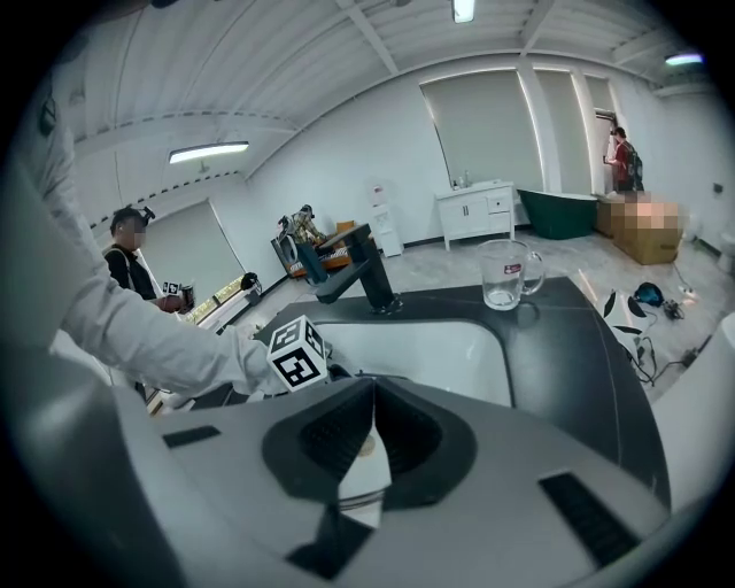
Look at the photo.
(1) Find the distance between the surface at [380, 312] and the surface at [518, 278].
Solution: Roughly 0.253 m.
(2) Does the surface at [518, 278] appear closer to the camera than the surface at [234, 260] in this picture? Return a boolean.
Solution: True
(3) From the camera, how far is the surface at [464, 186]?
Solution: Roughly 2.013 m.
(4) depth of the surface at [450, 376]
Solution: Roughly 0.283 m.
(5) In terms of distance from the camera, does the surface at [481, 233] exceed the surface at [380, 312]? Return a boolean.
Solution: True
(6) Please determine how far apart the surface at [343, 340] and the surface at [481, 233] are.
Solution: Roughly 2.374 m.
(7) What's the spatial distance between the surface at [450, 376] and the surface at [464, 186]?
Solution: Roughly 2.634 m.
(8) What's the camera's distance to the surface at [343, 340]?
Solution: Roughly 0.391 m.
